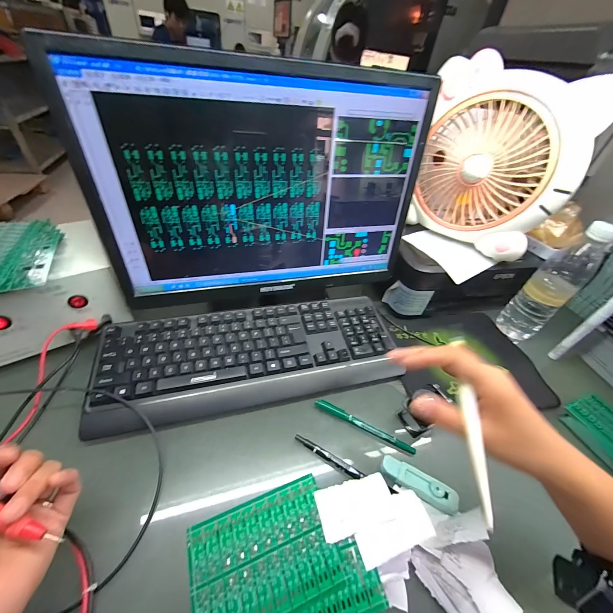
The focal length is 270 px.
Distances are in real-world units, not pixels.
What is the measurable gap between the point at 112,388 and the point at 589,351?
76.8 centimetres

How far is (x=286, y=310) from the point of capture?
1.503 feet

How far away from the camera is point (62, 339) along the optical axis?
38.1 centimetres

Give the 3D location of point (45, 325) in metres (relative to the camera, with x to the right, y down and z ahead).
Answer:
(-0.353, 0.026, 0.366)

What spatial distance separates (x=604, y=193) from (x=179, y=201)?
1.957 metres

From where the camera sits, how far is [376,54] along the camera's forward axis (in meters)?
1.981

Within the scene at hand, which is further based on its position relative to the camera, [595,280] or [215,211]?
[595,280]

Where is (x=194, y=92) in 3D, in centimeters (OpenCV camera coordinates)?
(-11.9, -22.6, 28.5)

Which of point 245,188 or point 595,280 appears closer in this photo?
point 245,188

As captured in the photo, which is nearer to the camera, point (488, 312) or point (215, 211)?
point (215, 211)

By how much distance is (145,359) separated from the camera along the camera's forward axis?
36.8cm

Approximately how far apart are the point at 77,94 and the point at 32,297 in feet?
0.793

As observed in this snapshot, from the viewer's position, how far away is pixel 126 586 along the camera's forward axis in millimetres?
241

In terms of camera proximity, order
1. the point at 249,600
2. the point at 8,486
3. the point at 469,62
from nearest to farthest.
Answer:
the point at 249,600 → the point at 8,486 → the point at 469,62

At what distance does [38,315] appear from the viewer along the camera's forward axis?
1.171 feet

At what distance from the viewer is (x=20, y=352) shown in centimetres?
36.5

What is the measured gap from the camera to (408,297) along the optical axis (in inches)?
19.46

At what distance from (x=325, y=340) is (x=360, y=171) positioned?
0.254 metres

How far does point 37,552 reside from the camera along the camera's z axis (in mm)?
207

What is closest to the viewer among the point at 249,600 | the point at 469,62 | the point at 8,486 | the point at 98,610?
the point at 249,600

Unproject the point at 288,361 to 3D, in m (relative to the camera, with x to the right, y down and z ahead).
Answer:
(-0.026, 0.080, 0.395)

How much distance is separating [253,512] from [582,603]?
25.1cm

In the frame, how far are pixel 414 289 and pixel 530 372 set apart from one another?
23.6 cm
